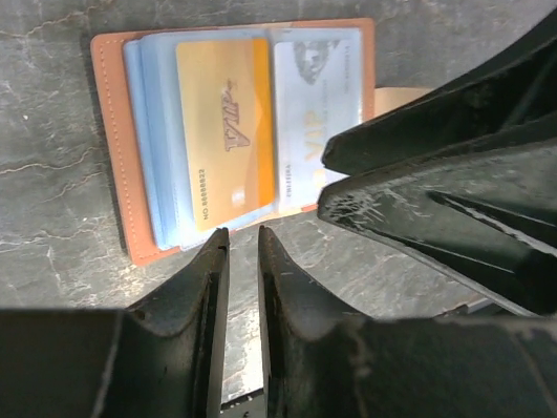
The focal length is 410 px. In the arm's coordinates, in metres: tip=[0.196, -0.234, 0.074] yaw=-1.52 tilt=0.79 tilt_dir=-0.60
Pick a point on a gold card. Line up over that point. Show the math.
Gold card: pixel (223, 75)
Spot straight below the gripper: (181, 203)
Offset right in the picture ~ 0.022 m
Offset up in the picture ~ 0.059 m
Picture right, in the arm's axes = (cos(yaw), sin(yaw)) = (cos(-1.52), sin(-1.52)) = (0.051, -0.999)
Picture up, in the arm's axes = (-sin(yaw), cos(yaw)) = (0.999, 0.051)
Move = offset right * picture right + offset up * picture up = 0.022 * (0.051, -0.999) + 0.059 * (0.999, 0.051) = (0.060, -0.019) m
New position = tip + move = (0.196, -0.234) + (0.060, -0.019) = (0.256, -0.253) m
Length of the move = sqrt(0.060**2 + (-0.019)**2) = 0.063 m
Lined up already (within 0.02 m)? 0.063 >= 0.02, so no
